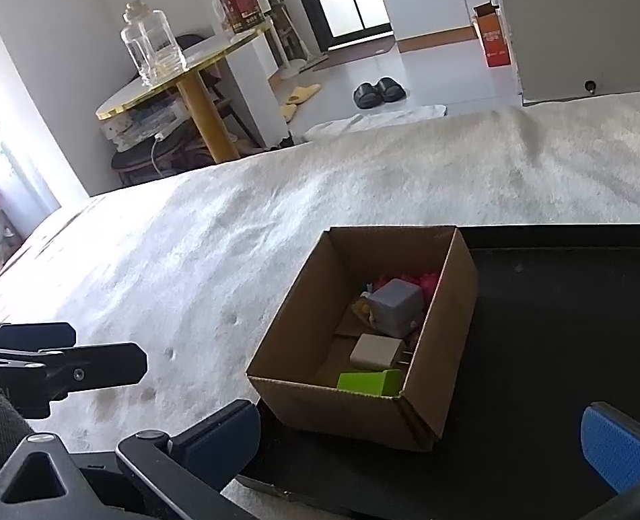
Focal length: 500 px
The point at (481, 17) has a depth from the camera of 1.97 metres.
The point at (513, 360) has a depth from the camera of 0.41 metres.
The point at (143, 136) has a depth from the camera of 1.74 metres.
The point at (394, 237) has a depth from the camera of 0.47 metres.
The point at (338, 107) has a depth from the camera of 2.37 metres.
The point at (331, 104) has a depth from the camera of 2.45 metres.
